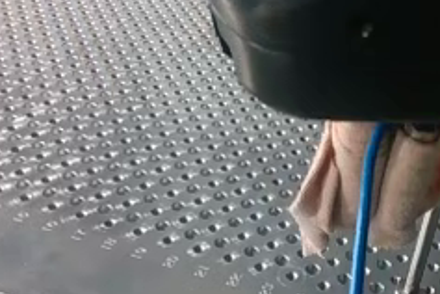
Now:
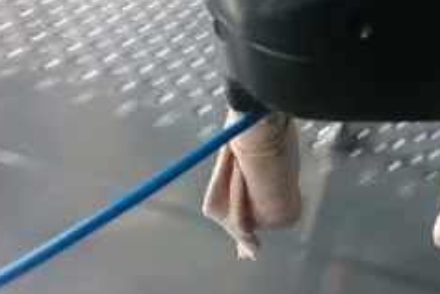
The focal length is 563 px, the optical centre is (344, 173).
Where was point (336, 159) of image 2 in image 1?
out of view
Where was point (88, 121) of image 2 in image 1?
out of view
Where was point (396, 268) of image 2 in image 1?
out of view
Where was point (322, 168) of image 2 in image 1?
out of view
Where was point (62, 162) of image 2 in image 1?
out of view
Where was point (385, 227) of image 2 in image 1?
out of view
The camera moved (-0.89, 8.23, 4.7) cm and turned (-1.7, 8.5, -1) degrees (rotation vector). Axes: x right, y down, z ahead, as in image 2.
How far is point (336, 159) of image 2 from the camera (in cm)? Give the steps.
In image 1: out of view, so can't triangulate
Estimated depth: about 27.7 cm
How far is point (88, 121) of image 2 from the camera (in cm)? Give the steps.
In image 1: out of view, so can't triangulate
Estimated depth: about 25.7 cm
